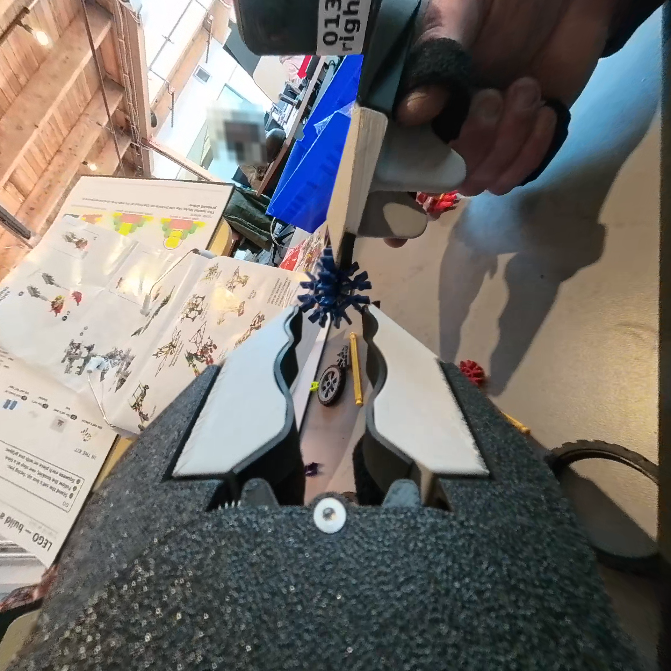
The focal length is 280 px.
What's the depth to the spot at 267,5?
0.153m from the camera.
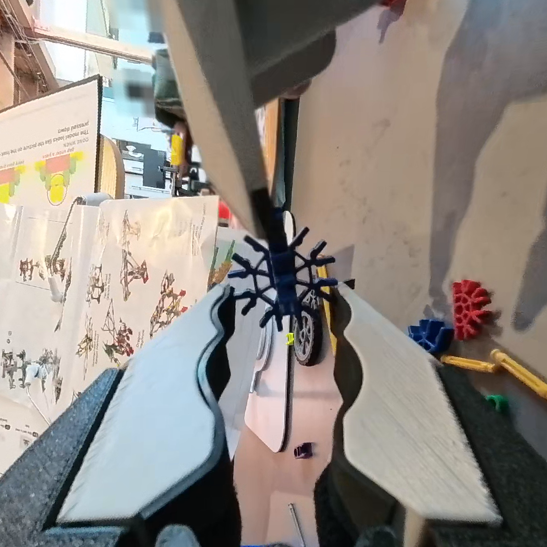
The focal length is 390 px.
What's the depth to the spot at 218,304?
0.120m from the camera.
